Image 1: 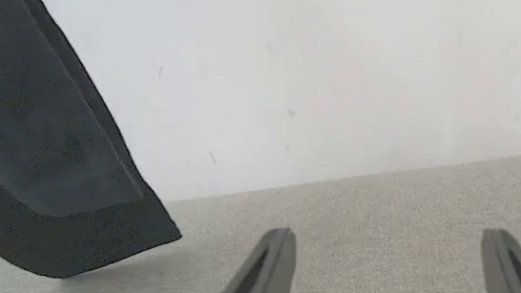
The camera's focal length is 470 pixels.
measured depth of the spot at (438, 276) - 295 mm
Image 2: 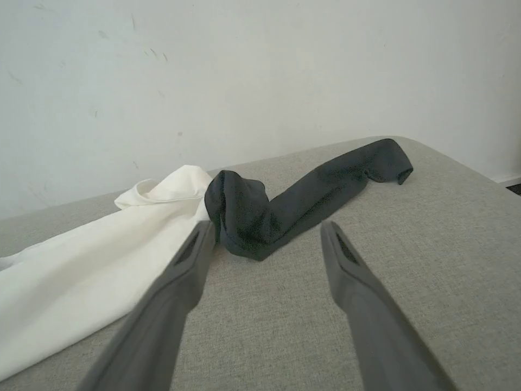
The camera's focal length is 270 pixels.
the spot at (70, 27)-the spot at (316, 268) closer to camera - The spot at (316, 268)
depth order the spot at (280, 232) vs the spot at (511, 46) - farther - The spot at (511, 46)
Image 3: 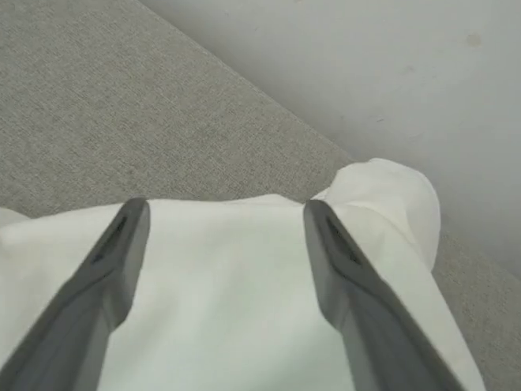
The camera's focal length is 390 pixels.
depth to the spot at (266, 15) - 309 mm
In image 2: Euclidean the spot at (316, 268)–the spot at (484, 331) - 124 mm
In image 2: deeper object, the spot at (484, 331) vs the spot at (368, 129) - The spot at (368, 129)
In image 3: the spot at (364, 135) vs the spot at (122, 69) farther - The spot at (364, 135)
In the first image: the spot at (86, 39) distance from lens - 661 mm
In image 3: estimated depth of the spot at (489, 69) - 249 mm
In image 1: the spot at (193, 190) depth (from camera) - 720 mm
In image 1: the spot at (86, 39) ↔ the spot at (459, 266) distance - 540 mm
